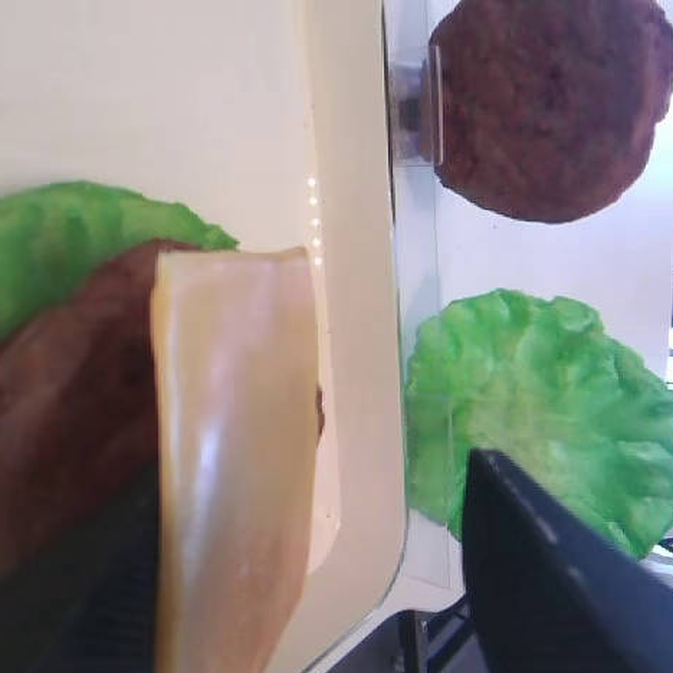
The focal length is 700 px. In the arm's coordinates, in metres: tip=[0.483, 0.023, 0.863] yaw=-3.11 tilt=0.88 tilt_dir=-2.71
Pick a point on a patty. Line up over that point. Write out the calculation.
Patty: at (558, 85)
Spot straight below the gripper: (77, 412)
Error right in the image ~ 0.145 m
Error up in the image ~ 0.096 m
Image right, in the arm's axes = (cos(yaw), sin(yaw)) = (cos(-3.11), sin(-3.11)) = (-1.000, -0.032)
Image up, in the arm's axes = (-sin(yaw), cos(yaw)) = (0.032, -1.000)
Move = error right * image right + error up * image up = 0.145 * (-1.000, -0.032) + 0.096 * (0.032, -1.000) = (-0.142, -0.101) m
New position = tip + move = (0.483, 0.023) + (-0.142, -0.101) = (0.341, -0.078) m
Distance to move = sqrt((-0.142)**2 + (-0.101)**2) = 0.174 m
Lined up already (within 0.02 m)? 0.174 >= 0.02, so no
